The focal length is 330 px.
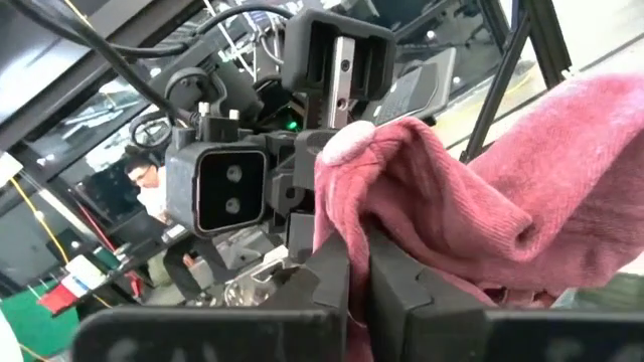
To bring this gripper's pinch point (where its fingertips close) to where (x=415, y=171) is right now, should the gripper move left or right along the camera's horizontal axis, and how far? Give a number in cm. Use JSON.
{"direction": "right", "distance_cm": 2.0}

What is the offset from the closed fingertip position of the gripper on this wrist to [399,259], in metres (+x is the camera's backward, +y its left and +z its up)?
(0.032, -0.008, 0.001)

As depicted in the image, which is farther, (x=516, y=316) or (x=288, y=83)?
(x=288, y=83)

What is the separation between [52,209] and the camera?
3590 mm

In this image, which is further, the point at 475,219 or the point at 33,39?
the point at 33,39

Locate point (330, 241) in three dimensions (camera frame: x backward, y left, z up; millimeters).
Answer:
(-90, -2, -16)

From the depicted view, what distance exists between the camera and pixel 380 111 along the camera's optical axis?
1135 mm

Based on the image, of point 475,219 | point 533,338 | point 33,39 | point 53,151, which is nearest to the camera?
point 533,338

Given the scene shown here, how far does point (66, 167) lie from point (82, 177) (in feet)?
0.553

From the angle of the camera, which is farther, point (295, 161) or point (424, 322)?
point (295, 161)

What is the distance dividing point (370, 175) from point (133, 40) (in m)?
3.440

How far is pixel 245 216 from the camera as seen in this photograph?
20.2 centimetres

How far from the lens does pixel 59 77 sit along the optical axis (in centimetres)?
289.0

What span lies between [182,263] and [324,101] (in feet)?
9.890

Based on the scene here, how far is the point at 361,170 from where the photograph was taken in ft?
0.337

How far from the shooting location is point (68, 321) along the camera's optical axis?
13.734ft

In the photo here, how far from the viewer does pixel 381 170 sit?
0.108m

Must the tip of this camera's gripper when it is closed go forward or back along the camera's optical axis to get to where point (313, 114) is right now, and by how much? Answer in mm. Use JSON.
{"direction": "forward", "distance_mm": 87}

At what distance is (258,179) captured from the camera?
8.01 inches

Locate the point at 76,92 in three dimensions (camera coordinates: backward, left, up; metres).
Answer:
(-2.972, 2.287, 0.850)

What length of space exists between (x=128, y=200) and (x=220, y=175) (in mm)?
4066

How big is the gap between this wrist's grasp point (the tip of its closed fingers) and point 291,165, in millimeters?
98

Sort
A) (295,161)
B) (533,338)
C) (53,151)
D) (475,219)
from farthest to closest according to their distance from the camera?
(53,151)
(295,161)
(475,219)
(533,338)

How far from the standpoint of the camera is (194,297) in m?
2.872

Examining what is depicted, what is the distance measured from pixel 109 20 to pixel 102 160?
1.461m

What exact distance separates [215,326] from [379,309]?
46 millimetres

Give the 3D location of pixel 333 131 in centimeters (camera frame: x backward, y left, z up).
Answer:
(-18.1, -0.5, 2.9)
